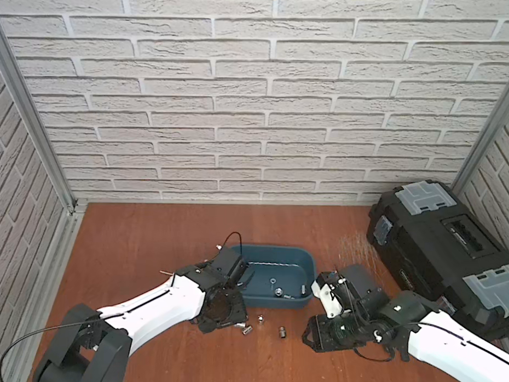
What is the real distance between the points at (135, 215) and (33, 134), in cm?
34.4
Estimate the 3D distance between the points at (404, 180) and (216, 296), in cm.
79.6
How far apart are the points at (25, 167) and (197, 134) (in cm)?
45.3
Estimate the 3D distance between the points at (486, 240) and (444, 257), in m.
0.117
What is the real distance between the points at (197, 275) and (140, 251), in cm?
49.6
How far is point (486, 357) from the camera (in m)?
0.489
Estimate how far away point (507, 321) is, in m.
0.804
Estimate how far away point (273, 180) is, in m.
1.212
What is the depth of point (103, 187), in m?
1.233
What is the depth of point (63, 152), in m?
1.128
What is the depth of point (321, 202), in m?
1.256
